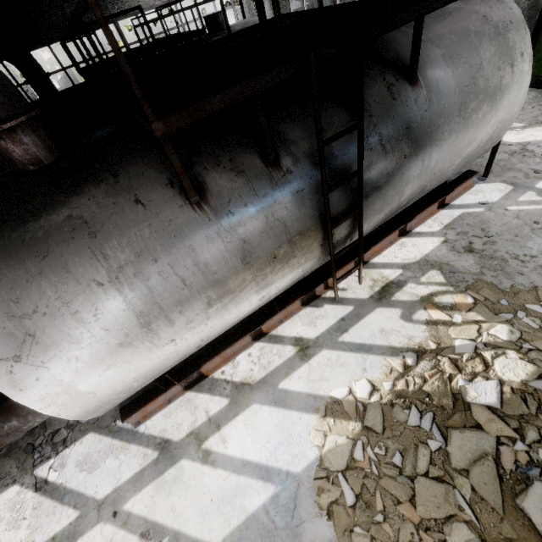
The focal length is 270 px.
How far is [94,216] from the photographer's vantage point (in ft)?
9.32

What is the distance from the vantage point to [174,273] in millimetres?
3104

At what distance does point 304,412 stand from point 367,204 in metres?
3.34

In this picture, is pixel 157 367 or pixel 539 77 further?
pixel 539 77

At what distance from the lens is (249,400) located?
14.7 feet

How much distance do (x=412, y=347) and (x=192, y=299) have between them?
3.57m

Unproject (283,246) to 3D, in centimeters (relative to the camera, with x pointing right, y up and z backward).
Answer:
(17, 34, -367)

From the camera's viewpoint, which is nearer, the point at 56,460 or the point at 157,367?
the point at 157,367

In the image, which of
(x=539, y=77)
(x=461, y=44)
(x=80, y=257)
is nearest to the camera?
(x=80, y=257)

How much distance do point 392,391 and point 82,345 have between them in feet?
13.3

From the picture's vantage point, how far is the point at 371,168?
3861 millimetres

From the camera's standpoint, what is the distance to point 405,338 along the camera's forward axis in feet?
14.9

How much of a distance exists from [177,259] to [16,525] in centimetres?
491

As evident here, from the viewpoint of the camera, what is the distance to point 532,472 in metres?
2.71

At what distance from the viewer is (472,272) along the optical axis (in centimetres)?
507

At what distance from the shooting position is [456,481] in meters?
2.98

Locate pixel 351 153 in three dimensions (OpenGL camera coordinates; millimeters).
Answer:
(1094, 1587, -3666)

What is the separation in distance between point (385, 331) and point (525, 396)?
1925 mm

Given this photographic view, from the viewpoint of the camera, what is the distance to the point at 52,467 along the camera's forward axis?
4.50m

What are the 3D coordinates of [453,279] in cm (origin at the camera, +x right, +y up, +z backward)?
(342, -15, -507)

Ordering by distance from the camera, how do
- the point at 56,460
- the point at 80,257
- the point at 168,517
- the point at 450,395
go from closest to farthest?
the point at 80,257, the point at 450,395, the point at 168,517, the point at 56,460

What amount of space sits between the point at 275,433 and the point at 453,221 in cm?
568

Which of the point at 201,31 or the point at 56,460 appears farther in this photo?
the point at 201,31
